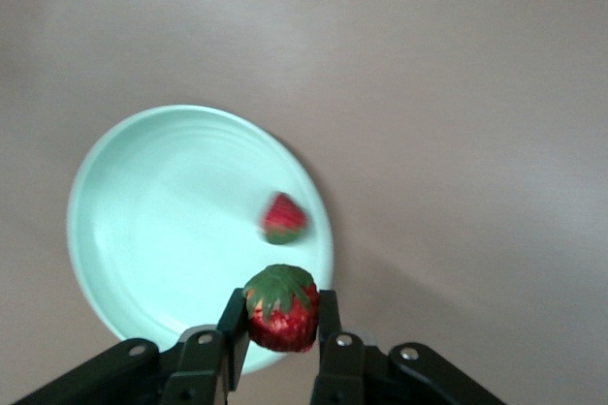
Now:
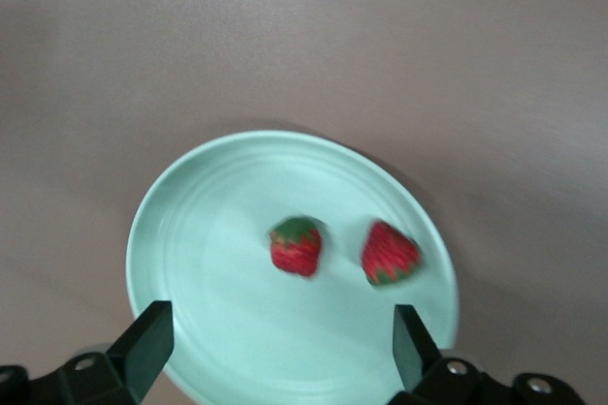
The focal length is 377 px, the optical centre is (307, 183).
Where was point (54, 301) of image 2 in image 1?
[6, 239]
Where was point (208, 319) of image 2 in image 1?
[136, 265]
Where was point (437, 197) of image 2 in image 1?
[331, 180]
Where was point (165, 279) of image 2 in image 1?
[104, 225]
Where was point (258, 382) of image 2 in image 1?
[170, 326]
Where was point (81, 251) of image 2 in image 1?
[38, 196]
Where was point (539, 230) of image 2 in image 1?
[407, 215]
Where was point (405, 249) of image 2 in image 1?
[296, 215]
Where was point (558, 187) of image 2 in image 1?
[422, 182]
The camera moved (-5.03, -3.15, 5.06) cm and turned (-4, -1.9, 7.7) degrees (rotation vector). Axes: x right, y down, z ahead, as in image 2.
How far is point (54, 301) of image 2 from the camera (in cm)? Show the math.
In image 1: (6, 239)
Lens distortion: small
Without the rotation = (6, 239) rotated by (4, 1.9, -7.7) degrees = (37, 249)
Parallax in y = 249 - 301 = -52 px
Pixels from centre = 249 - 183 = 66 px
Depth = (focal length * move down - pixels from centre * move ahead) / parallax = (377 * (-3.15) - 66 * 5.06) / (-52) = (-1187.55 - 333.96) / (-52) = -1521.51 / (-52) = 29.3 cm
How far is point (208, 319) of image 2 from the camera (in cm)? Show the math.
In image 1: (136, 265)
Lens distortion: small
Without the rotation = (136, 265) rotated by (4, 1.9, -7.7) degrees = (164, 258)
Parallax in y = 258 - 319 = -61 px
Pixels from centre = 258 - 183 = 75 px
Depth = (focal length * move down - pixels from centre * move ahead) / parallax = (377 * (-3.15) - 75 * 5.06) / (-61) = (-1187.55 - 379.5) / (-61) = -1567.05 / (-61) = 25.7 cm
